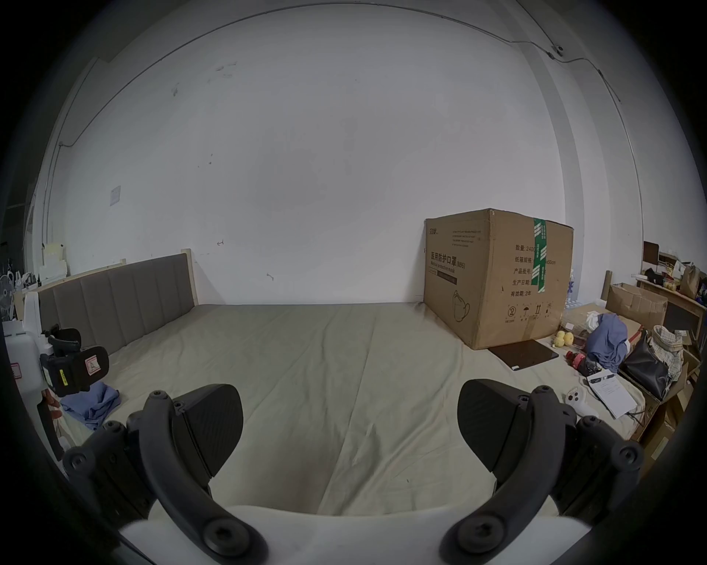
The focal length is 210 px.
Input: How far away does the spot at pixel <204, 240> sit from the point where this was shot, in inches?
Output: About 43.8 in.
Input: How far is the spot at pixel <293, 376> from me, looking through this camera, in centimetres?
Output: About 54.7 cm.
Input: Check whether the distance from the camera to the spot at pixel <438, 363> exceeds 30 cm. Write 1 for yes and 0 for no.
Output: 1
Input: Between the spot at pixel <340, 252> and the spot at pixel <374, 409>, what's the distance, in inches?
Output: About 34.8 in.
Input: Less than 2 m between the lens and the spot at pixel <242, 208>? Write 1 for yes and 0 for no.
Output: 1
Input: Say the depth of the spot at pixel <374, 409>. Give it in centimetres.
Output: About 42.8 cm.
